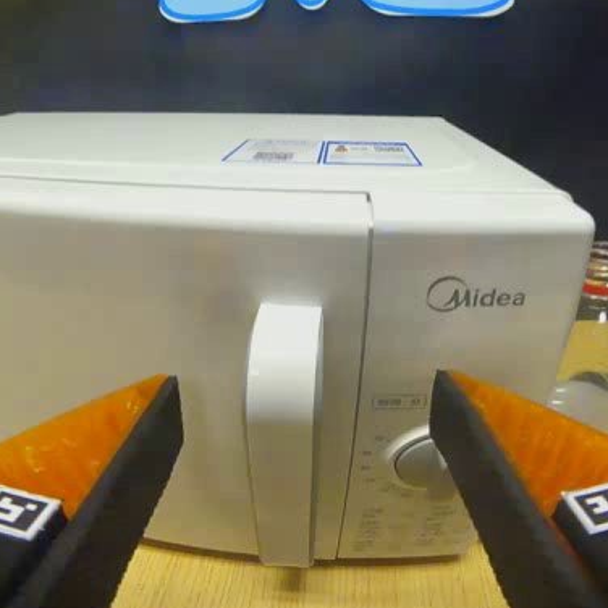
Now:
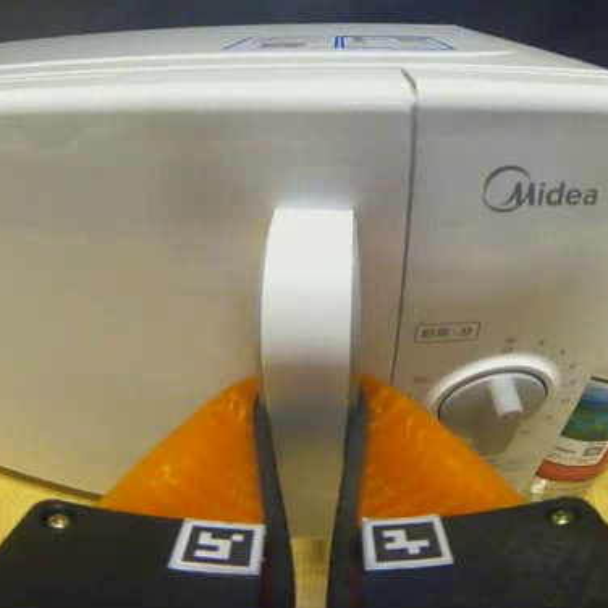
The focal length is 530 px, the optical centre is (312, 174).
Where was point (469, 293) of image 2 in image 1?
[414, 371]
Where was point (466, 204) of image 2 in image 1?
[413, 305]
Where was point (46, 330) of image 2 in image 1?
[63, 386]
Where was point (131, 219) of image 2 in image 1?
[141, 303]
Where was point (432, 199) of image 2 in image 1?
[381, 298]
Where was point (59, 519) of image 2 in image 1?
on the gripper
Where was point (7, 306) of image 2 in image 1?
[30, 364]
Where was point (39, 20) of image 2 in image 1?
[53, 87]
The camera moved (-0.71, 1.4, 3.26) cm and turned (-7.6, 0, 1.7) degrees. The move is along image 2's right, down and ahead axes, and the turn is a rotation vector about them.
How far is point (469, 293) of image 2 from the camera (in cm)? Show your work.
In image 1: (414, 371)
Lens distortion: too large to triangulate
Depth by eye ≈ 13.1 cm
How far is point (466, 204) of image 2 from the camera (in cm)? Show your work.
In image 1: (413, 305)
Lens distortion: too large to triangulate
Depth by eye ≈ 12.1 cm
